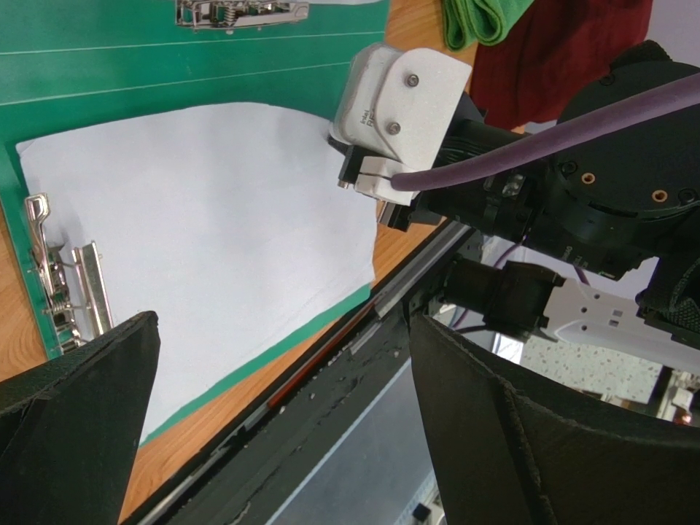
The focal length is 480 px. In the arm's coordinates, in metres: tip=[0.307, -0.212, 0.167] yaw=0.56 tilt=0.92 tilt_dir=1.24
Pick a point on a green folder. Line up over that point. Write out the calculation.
Green folder: at (70, 64)
Going straight down, the gripper lands at: (74, 228)
Offset right in the image ≈ 0.008 m
Offset up in the image ≈ 0.081 m
Image right, in the arm's axes = (cos(yaw), sin(yaw)) = (cos(0.56), sin(0.56)) = (0.847, 0.531)
Image up, in the arm's axes = (-sin(yaw), cos(yaw)) = (-0.531, 0.847)
Move = offset right * image right + offset up * image up = 0.008 * (0.847, 0.531) + 0.081 * (-0.531, 0.847) = (-0.036, 0.073) m
Target = tip + move = (0.307, -0.212) + (-0.036, 0.073) = (0.271, -0.139) m
Length of the move = sqrt((-0.036)^2 + 0.073^2) = 0.081 m
Lined up already (within 0.02 m)? 0.081 >= 0.02, so no
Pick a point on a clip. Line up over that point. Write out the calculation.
Clip: at (47, 257)
Going straight down, the gripper lands at: (74, 228)
Offset right in the image ≈ -0.017 m
Offset up in the image ≈ -0.013 m
Image right, in the arm's axes = (cos(yaw), sin(yaw)) = (cos(0.56), sin(0.56)) = (0.847, 0.531)
Image up, in the arm's axes = (-sin(yaw), cos(yaw)) = (-0.531, 0.847)
Move = offset right * image right + offset up * image up = -0.017 * (0.847, 0.531) + (-0.013) * (-0.531, 0.847) = (-0.007, -0.020) m
Target = tip + move = (0.307, -0.212) + (-0.007, -0.020) = (0.300, -0.232) m
Length of the move = sqrt((-0.007)^2 + (-0.020)^2) = 0.021 m
Lined up already (within 0.02 m)? 0.021 >= 0.02, so no
